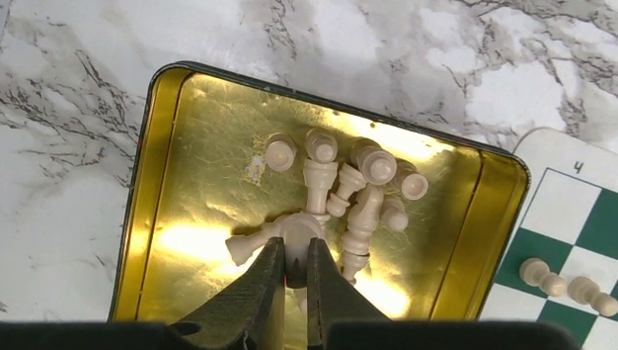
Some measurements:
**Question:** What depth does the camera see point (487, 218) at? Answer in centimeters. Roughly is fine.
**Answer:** 22 centimeters.

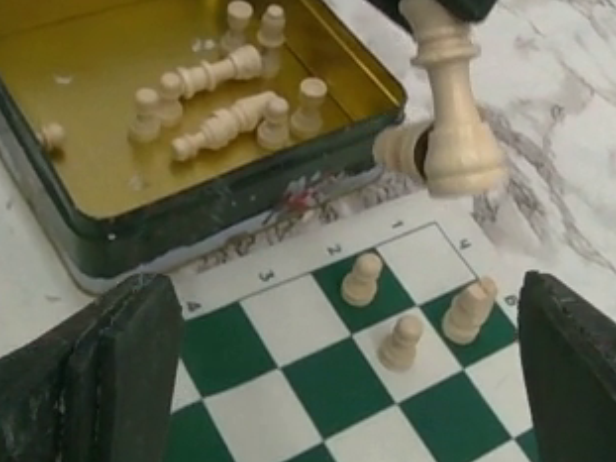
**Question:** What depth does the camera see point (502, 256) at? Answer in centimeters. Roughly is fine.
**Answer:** 43 centimeters.

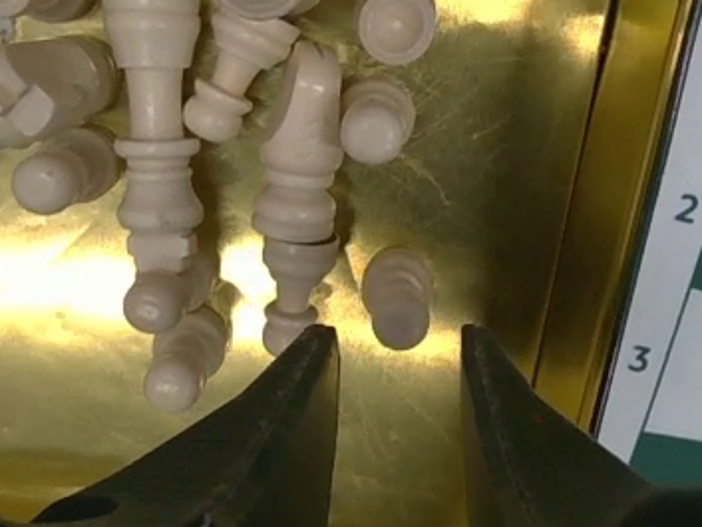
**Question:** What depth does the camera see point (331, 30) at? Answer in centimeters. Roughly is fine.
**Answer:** 17 centimeters.

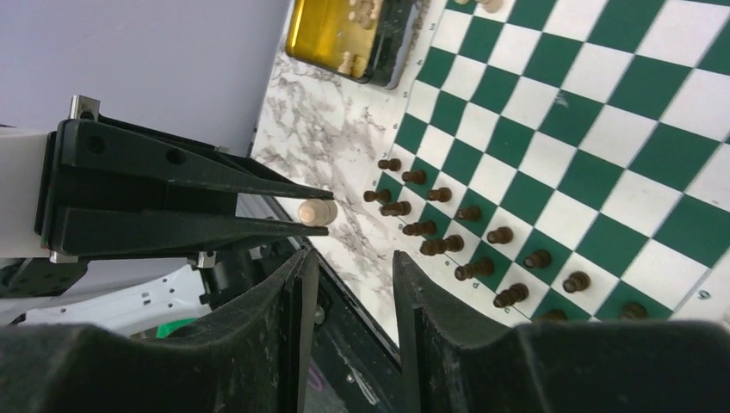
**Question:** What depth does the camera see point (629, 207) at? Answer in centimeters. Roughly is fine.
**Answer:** 27 centimeters.

